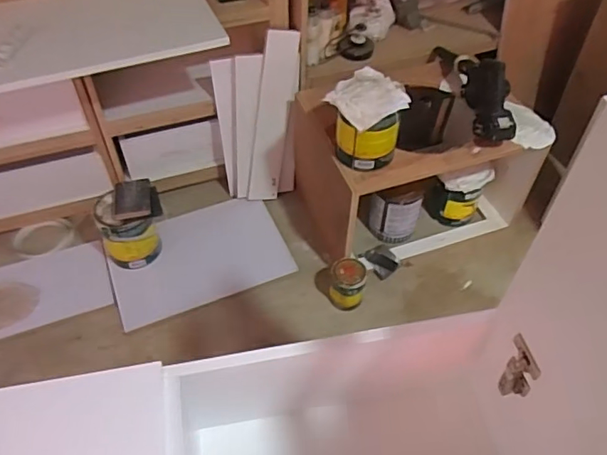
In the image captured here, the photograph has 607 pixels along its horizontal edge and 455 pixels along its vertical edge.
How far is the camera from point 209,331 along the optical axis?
1632 millimetres

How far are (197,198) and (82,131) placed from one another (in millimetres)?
439

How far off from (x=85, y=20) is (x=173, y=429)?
123.9 cm

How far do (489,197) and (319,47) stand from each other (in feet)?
2.562

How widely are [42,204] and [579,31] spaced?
2032 mm

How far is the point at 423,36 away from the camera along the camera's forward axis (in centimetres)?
198.3

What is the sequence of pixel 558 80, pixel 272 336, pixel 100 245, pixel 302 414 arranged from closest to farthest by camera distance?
pixel 302 414, pixel 272 336, pixel 100 245, pixel 558 80

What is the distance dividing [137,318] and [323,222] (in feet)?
2.237

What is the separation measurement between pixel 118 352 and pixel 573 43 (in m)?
1.891

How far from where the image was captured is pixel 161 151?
1891 mm

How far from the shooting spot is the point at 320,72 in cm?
181.0

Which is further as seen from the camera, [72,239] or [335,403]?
[72,239]

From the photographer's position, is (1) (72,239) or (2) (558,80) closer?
(1) (72,239)

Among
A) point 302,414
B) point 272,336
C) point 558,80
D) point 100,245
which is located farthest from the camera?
point 558,80

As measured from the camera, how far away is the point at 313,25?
5.587ft

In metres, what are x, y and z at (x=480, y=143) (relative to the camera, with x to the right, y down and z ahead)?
(0.513, -0.244, 1.567)

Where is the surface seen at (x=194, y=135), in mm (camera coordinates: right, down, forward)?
(-382, -324, 1900)

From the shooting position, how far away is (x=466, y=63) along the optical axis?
1649mm

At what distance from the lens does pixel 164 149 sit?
6.207 ft

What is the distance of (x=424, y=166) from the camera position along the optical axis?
1521mm

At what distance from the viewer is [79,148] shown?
68.40 inches

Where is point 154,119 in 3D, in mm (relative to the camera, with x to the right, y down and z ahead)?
(-495, -359, 1801)

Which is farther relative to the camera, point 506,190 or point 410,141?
point 410,141
